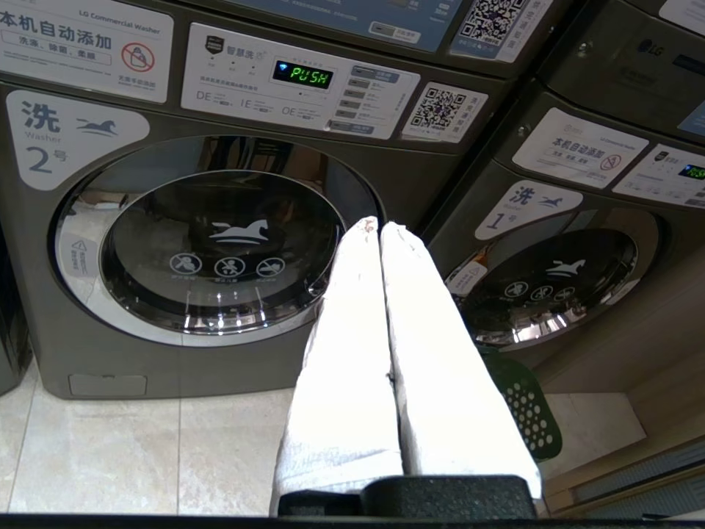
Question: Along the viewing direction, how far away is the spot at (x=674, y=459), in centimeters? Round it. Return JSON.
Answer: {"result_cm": 108}

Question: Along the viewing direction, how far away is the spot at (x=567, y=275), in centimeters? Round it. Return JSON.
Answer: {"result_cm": 108}

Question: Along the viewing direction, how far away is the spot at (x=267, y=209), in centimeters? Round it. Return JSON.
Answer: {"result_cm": 76}

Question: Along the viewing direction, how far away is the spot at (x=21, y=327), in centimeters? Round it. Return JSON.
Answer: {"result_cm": 101}

